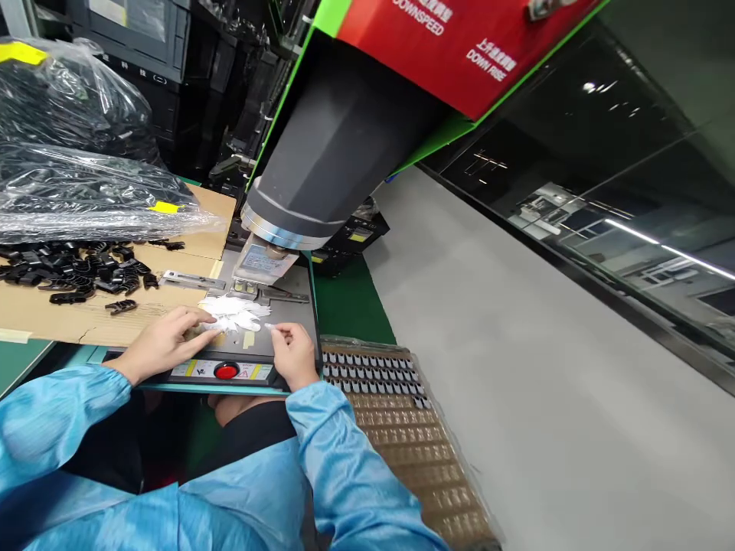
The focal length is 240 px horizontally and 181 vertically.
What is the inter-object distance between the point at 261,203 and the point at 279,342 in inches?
12.15

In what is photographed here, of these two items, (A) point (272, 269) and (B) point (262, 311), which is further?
(B) point (262, 311)

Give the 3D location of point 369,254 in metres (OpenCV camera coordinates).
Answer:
(0.006, -0.307, 2.828)

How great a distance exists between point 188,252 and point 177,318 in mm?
326

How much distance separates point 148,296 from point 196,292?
86 millimetres

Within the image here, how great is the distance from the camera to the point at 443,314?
196.0cm

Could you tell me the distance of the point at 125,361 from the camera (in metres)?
0.258

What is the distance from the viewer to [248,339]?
0.440 m

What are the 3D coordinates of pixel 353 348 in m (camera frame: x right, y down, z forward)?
(-0.054, 0.355, 0.917)

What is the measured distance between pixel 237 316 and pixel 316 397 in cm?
24.0

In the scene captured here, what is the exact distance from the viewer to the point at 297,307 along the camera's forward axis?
58.4 cm

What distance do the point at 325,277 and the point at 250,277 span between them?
157.7 cm

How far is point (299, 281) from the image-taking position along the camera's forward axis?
0.683 m

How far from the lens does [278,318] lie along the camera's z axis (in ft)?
1.710

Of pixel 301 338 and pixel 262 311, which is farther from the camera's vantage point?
pixel 262 311

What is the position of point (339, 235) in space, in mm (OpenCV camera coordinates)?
(-192, -366, 1698)

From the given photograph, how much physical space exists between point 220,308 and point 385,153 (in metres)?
0.436

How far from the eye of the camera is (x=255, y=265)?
1.269 feet

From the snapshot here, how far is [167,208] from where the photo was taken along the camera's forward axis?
460 millimetres

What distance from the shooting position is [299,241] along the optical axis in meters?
0.351
